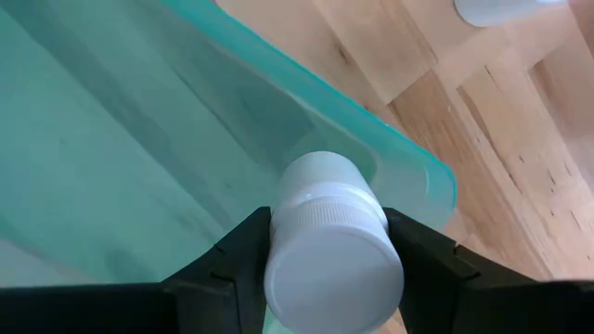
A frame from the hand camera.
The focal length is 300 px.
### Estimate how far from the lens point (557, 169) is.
8.5 inches

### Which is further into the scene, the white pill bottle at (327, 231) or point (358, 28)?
point (358, 28)

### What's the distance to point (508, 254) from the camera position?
8.9 inches

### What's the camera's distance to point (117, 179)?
6.9 inches

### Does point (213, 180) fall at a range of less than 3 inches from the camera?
nope

